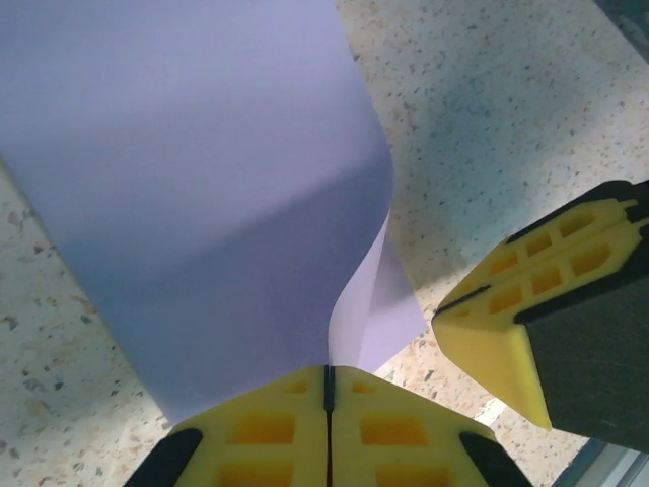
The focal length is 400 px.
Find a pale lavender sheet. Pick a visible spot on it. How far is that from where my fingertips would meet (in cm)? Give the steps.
Where the fingertips would meet: pixel (329, 388), depth ≈ 9.3 cm
Pale lavender sheet: pixel (224, 183), depth ≈ 12.9 cm
Forward = object depth − fingertip depth = 12.9 − 9.3 = 3.6 cm
Right of the fingertips ≈ -3.4 cm
Down from the fingertips ≈ -5.4 cm
Distance = √(forward² + right² + down²) = √(3.6² + (-3.4)² + (-5.4)²) = 7.3 cm
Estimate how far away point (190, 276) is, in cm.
12.4
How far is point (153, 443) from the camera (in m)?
0.120
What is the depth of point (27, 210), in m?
0.106
